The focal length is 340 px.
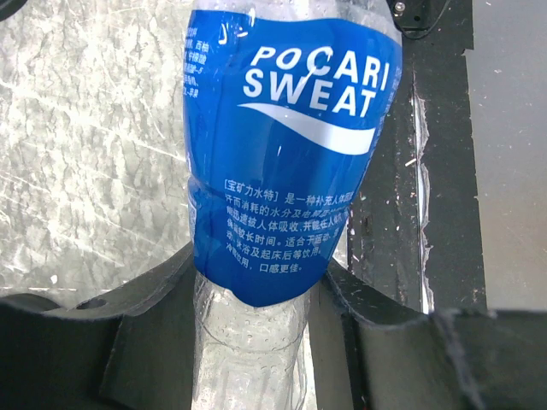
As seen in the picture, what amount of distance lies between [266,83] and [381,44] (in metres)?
0.028

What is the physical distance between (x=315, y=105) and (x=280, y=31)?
17mm

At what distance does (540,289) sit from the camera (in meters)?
0.290

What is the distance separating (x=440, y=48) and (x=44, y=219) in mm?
404

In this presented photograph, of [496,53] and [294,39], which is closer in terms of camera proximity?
[294,39]

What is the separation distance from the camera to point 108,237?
0.962 feet

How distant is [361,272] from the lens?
11.42 inches

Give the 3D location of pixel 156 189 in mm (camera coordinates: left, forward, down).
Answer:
(104, 301, -16)

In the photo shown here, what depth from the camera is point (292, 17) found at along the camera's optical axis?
69 millimetres

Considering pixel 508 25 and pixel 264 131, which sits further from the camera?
pixel 508 25

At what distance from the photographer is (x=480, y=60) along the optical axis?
12.66 inches

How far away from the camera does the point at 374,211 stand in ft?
0.982

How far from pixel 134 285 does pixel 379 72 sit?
0.276ft

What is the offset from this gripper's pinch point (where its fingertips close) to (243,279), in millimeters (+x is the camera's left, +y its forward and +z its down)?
(1, -65, 1)

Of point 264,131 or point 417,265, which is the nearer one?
point 264,131

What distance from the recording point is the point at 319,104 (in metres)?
0.070

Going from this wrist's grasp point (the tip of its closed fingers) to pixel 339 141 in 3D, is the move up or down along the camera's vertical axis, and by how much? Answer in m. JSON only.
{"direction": "up", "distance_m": 0.032}

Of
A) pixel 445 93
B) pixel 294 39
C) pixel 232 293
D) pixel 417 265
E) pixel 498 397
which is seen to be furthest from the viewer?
pixel 445 93

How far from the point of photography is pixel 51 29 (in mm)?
323

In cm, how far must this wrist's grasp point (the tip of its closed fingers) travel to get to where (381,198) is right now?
18.6

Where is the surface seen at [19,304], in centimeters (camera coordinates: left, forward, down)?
(20.7, 27.1, 8.0)

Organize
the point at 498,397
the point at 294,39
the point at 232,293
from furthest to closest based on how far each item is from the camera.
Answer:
1. the point at 232,293
2. the point at 294,39
3. the point at 498,397

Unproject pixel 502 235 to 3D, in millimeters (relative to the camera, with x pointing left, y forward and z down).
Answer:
(-206, 296, 25)

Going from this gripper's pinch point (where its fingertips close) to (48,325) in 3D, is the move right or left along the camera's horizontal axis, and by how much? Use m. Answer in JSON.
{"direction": "left", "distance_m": 0.018}

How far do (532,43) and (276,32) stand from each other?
1.253 feet

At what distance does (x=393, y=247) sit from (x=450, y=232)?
0.053 meters

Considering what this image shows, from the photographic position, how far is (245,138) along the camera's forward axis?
0.073 metres
